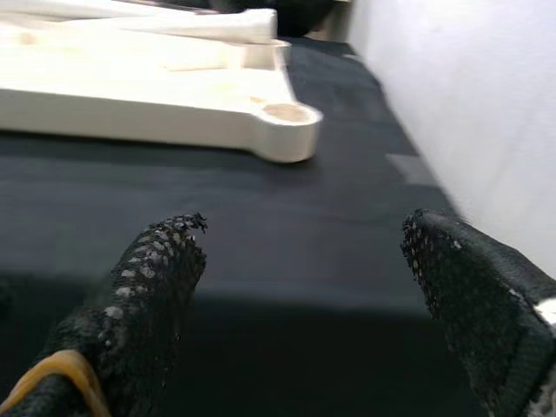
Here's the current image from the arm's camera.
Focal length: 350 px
Input: What's the z-distance of the spot at pixel <92, 377> from the camera? In centimetres, please.
Output: 5.1 centimetres.
Input: I want to know how far the spot at pixel <426, 105> is from the spot at pixel <258, 234>. In centimetres, please.
Output: 34.0 centimetres.
Input: Report the point-to-point distance between the spot at pixel <68, 228> and the spot at pixel <533, 276>. In centimetres, please.
Output: 24.9 centimetres.
Input: I want to know how far the spot at pixel <268, 195> is from the camera. In centimetres, please.
Output: 29.3 centimetres.
